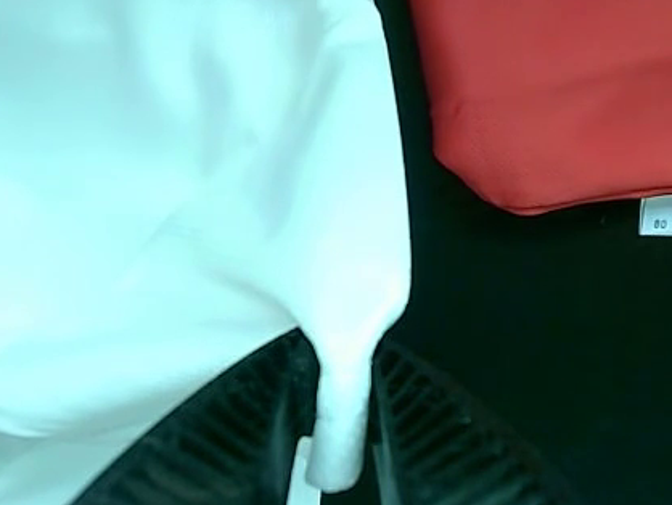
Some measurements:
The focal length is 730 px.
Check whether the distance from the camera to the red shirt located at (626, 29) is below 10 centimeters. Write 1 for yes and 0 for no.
0
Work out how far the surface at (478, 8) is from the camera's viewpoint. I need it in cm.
21.0 centimeters
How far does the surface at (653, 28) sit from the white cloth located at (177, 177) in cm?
14.6 centimeters
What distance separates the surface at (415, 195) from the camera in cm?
24.2 centimeters
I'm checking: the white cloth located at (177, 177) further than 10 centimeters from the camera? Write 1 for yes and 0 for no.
1
